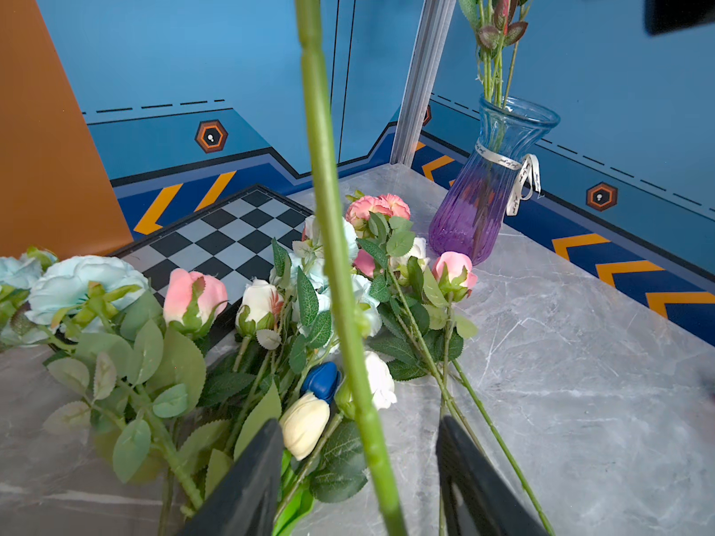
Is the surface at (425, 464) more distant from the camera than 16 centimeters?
yes
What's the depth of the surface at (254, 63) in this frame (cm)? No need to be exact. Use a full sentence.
The range from the camera to the surface at (254, 63) is 42 centimeters.
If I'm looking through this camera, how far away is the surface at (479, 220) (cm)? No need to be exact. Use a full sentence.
Measured from the camera, the surface at (479, 220) is 44 centimeters away.
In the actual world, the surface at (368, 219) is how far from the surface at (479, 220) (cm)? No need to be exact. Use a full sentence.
The segment joining the surface at (368, 219) and the surface at (479, 220) has a length of 16 centimeters.
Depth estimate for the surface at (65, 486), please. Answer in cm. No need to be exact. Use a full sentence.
The surface at (65, 486) appears at a camera distance of 23 centimeters.
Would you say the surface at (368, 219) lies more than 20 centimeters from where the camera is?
yes
